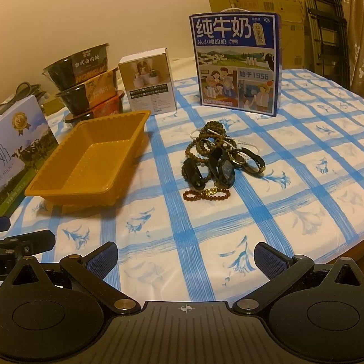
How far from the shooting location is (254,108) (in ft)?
1.696

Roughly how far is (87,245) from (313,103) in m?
0.715

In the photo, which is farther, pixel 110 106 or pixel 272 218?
pixel 110 106

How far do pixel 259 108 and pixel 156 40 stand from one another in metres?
0.986

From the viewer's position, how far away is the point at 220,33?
1.371 feet

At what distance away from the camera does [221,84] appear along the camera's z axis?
52.3 centimetres

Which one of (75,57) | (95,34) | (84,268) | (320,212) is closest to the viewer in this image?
(84,268)

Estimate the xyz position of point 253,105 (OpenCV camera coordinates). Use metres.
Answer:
(0.189, -0.207, 0.513)

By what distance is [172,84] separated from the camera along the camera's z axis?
1.790 feet

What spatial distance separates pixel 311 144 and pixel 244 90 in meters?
0.226

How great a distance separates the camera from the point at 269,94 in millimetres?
467

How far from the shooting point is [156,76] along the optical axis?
51.9 centimetres

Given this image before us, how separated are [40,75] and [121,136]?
1094 mm

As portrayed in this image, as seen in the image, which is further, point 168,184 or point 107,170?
point 107,170

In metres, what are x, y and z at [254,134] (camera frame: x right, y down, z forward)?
(0.163, -0.109, 0.444)

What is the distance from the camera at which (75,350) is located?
3.3cm

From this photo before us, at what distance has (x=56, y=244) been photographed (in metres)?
0.300
